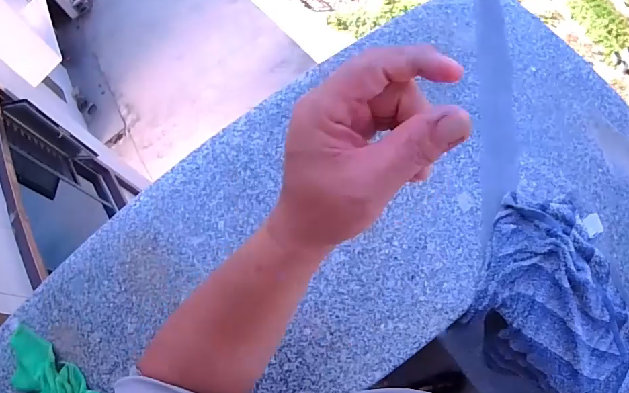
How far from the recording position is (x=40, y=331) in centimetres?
52.8

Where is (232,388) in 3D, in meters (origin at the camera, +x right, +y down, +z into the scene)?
(-0.072, 0.165, 0.326)

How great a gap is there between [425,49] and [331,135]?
68mm

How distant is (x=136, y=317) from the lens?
1.698 ft

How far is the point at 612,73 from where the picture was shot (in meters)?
6.902

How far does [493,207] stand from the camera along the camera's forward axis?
51.0cm

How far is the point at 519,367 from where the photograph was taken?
50.1cm

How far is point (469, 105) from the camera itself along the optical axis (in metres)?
0.567

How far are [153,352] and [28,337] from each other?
1.298ft

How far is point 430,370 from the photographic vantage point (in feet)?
4.005

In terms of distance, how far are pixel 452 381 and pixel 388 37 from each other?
110.2 centimetres

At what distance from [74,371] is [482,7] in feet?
2.871

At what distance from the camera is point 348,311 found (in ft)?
1.611

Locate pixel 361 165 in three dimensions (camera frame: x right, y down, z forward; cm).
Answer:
(2.4, -1.6, 21.1)

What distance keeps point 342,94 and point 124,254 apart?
468mm

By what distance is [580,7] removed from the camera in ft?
24.077

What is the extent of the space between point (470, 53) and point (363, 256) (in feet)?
1.195

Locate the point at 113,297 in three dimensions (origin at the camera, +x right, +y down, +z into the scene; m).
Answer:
(-0.290, 0.138, 0.532)
